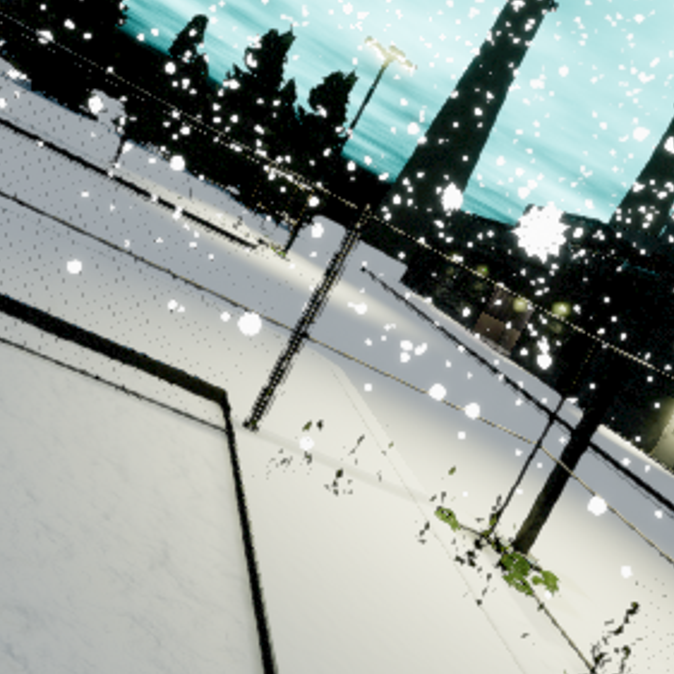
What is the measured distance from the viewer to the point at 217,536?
6730mm

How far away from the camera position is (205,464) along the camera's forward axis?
8.05 metres

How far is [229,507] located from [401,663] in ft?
7.35

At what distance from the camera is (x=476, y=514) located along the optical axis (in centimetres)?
1161

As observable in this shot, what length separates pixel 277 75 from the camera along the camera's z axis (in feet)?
195

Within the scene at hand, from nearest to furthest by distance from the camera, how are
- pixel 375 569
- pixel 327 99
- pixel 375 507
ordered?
pixel 375 569
pixel 375 507
pixel 327 99

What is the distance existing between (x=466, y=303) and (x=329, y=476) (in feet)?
150

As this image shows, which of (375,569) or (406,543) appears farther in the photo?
(406,543)

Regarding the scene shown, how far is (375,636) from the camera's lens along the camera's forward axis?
610cm

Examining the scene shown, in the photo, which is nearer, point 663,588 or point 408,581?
point 408,581

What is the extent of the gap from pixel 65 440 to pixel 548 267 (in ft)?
138

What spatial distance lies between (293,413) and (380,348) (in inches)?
486

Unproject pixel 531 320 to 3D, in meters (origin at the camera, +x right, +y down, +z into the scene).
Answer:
(11.66, -1.11, 44.84)

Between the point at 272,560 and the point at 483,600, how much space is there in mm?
2474

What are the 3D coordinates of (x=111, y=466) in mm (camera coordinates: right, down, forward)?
(-1924, 1091, 6987)

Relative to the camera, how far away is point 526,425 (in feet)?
76.3

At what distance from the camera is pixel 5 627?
454cm

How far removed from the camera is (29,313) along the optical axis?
9550 millimetres

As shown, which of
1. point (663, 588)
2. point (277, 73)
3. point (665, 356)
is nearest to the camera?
point (663, 588)

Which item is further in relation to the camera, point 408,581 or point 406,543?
point 406,543

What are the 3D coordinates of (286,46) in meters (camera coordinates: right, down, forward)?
(-3.84, -23.11, 59.48)

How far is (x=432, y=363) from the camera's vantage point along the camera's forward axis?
85.7ft

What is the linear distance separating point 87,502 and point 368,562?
8.57 feet
